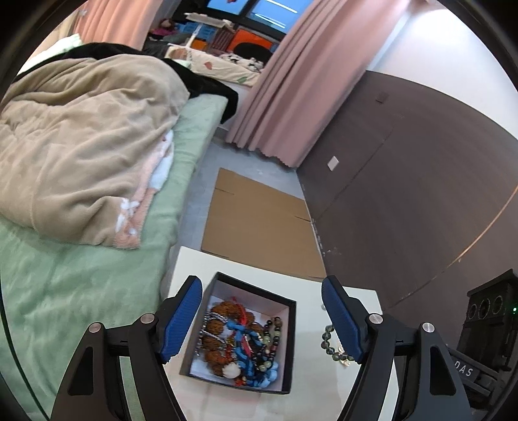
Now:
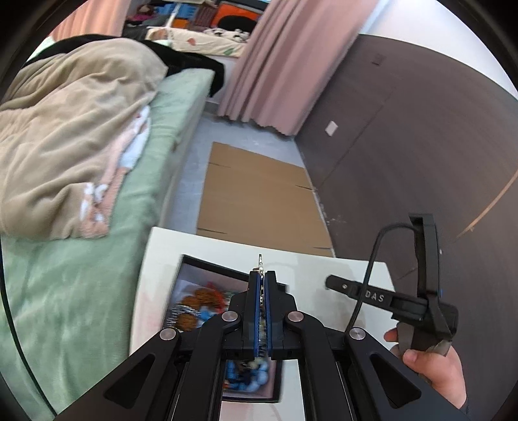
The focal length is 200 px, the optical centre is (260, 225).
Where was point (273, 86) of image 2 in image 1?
[281, 118]
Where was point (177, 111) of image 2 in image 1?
[196, 138]
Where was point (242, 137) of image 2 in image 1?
[247, 166]
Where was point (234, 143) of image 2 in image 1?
[240, 171]
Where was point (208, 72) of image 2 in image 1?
[223, 100]
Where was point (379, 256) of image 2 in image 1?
[370, 285]
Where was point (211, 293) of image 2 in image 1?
[236, 305]
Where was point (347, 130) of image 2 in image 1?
[348, 166]
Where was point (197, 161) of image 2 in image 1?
[203, 185]
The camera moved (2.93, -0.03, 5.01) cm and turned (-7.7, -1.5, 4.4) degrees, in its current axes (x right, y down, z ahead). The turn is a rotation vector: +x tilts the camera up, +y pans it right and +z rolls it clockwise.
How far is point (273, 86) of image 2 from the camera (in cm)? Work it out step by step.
Match in image 1: (281, 118)
Lens distortion: too large to triangulate
Depth ≈ 119.6 cm
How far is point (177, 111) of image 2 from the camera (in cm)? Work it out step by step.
Match in image 1: (196, 138)
Lens distortion: too large to triangulate
Depth ≈ 43.8 cm
